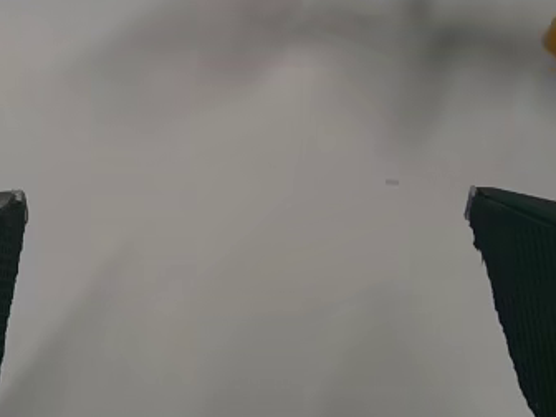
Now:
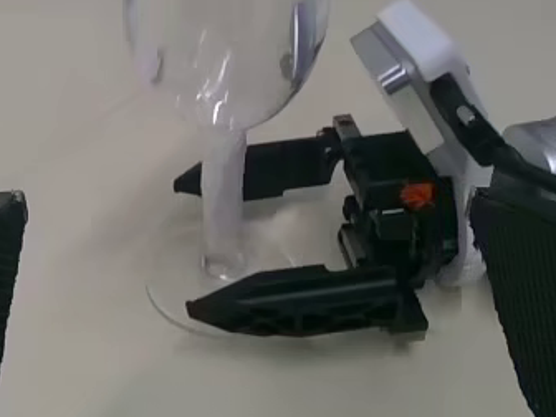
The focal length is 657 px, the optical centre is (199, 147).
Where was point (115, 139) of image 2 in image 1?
out of view
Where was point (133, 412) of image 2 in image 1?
[62, 262]
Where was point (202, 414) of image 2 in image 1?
[145, 263]
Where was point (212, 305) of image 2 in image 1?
moved
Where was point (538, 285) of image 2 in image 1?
on the gripper
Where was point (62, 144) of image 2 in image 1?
out of view
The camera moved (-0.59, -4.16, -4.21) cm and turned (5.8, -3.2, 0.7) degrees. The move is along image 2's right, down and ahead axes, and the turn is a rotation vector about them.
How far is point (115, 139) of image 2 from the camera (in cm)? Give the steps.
Same point in image 1: out of view, so can't triangulate
Depth ≈ 39.9 cm
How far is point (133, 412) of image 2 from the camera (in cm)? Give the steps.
Same point in image 1: (62, 262)
Lens distortion: small
Without the rotation = (62, 262) rotated by (-5.8, 3.2, -0.7) degrees = (99, 332)
Disparity in y = 332 − 412 = -80 px
Pixels from centre = 332 − 147 = 185 px
Depth = (focal length × move down − pixels from centre × move ahead) / disparity = (657 × (-4.16) − 185 × (-4.21)) / (-80) = (-2733.12 − (-778.85)) / (-80) = -1954.27 / (-80) = 24.4 cm
